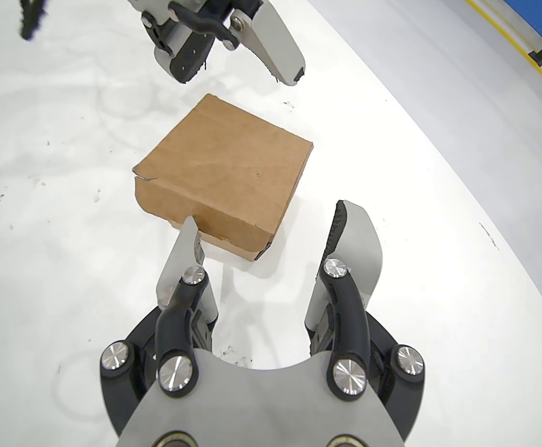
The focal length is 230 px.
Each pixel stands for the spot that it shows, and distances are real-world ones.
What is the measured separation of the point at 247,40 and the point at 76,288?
0.224 m

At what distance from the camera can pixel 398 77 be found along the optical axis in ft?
4.022

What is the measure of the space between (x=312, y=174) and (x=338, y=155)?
0.041 m

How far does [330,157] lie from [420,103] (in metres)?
1.324

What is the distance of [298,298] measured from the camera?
20.8 centimetres

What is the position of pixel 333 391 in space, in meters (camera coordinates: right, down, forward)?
(0.014, 0.041, 0.055)

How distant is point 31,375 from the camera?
0.166 meters

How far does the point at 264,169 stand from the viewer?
5.31 inches

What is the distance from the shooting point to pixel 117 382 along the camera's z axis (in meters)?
0.065

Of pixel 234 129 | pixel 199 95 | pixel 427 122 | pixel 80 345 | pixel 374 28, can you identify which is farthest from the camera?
pixel 374 28

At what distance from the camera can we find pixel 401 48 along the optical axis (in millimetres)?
1305

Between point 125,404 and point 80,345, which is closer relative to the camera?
point 125,404

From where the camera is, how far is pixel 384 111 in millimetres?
282

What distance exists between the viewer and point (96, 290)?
18.9 centimetres

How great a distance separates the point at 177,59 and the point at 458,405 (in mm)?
396

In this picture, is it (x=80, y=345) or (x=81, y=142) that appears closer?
(x=80, y=345)

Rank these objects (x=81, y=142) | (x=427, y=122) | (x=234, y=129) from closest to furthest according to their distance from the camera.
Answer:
(x=234, y=129) < (x=81, y=142) < (x=427, y=122)

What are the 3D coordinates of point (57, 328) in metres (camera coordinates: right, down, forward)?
(-0.169, 0.084, 0.178)

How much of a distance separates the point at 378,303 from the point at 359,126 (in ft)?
0.647

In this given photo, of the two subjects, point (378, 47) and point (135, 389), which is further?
point (378, 47)

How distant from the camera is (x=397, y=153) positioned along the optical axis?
26.7 centimetres

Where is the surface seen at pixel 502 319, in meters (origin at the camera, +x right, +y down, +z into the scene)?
(0.241, 0.102, 0.227)
